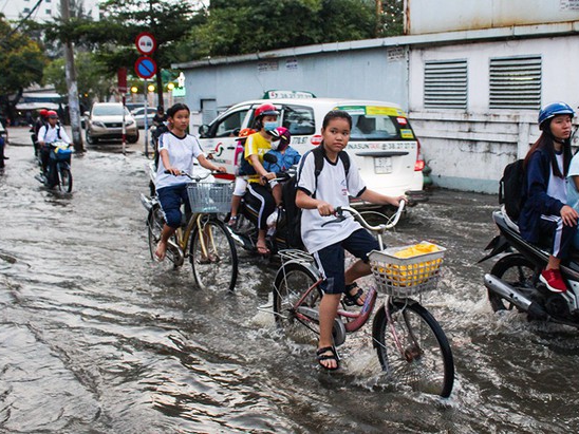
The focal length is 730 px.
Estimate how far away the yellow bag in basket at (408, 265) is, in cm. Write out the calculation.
Edge pixels: (373, 263), (445, 248)
True size ≈ 41.6 cm
Size in pixels = √((445 − 373)² + (263 − 248)²) = 74 px
Distance from the camera = focal length × true size / size in pixels = 730 × 41.6 / 74 = 410.4 cm
